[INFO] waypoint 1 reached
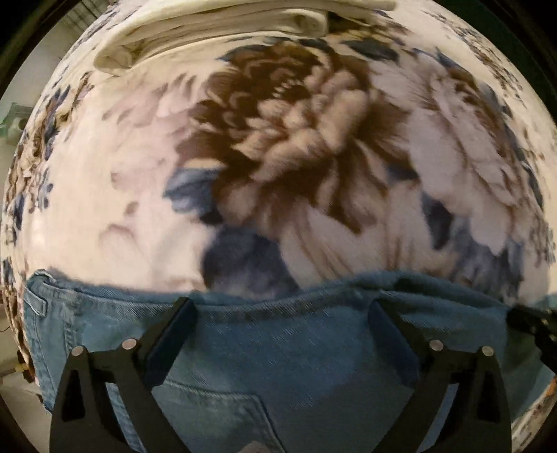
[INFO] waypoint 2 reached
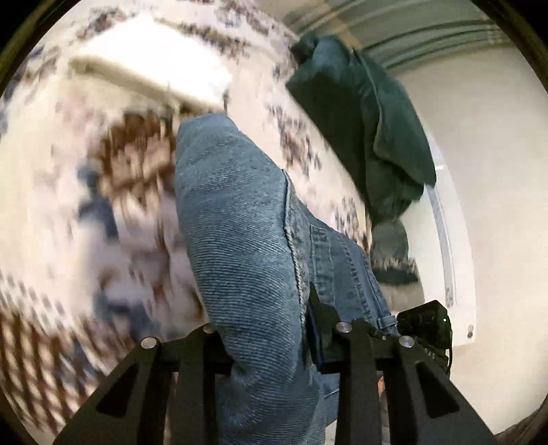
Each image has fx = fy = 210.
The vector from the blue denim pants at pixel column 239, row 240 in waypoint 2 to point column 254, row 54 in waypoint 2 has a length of 71.6 cm.
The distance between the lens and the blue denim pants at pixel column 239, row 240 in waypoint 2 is 8.1 cm.
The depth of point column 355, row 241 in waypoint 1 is 9.4 cm.
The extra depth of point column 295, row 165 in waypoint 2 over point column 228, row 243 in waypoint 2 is 42.9 cm.
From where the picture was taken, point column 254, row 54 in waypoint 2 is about 50.0 cm away.
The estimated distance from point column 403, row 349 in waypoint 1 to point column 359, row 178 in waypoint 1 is 8.1 cm.
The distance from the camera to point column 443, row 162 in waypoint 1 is 9.2 cm.
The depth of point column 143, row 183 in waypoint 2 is 22.6 cm.
